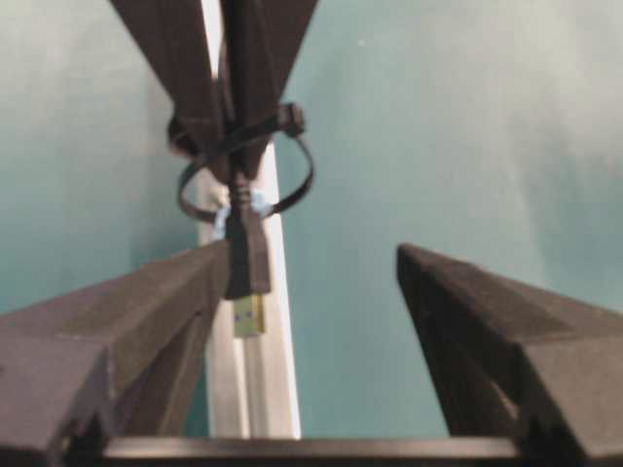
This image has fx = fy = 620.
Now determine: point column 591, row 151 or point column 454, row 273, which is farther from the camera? point column 591, row 151
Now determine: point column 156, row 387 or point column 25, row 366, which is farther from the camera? point column 156, row 387
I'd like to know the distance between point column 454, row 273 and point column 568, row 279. 183 mm
